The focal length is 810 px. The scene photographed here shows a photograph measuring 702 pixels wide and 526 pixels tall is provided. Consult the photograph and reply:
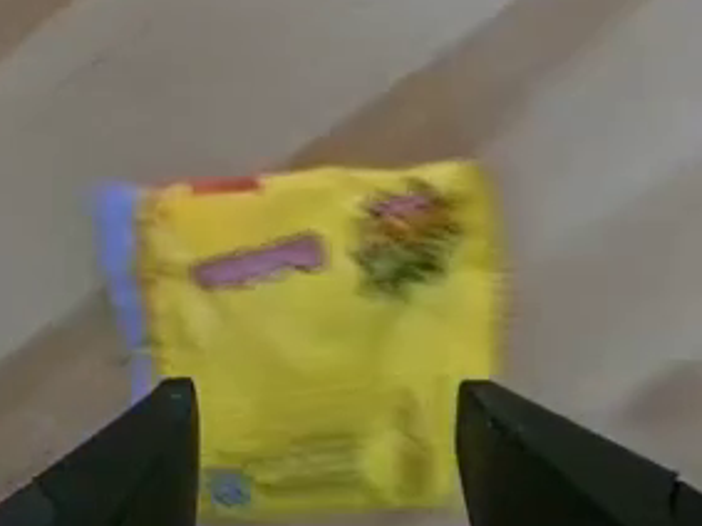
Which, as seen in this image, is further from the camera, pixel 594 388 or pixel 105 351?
pixel 594 388

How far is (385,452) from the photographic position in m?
0.169

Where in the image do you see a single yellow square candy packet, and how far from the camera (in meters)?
[318, 328], 0.157 meters

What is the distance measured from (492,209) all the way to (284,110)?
1.78 inches

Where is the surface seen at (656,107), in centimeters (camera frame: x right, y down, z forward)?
(6.0, -3.1, 16.7)

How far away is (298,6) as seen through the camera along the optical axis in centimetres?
14.3

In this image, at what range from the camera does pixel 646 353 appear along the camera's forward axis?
0.192m

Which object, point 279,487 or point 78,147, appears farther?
point 279,487

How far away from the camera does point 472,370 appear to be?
6.61 inches

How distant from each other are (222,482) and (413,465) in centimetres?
4.1

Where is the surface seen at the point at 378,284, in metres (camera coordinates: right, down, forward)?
(0.005, 0.004, 0.156)

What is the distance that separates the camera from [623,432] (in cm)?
20.0

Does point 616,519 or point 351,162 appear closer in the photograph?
point 616,519

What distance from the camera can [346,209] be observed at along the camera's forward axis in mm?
151

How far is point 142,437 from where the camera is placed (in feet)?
0.271

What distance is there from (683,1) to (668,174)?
0.035 meters

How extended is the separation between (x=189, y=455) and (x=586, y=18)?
113mm

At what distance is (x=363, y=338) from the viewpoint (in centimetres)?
15.9
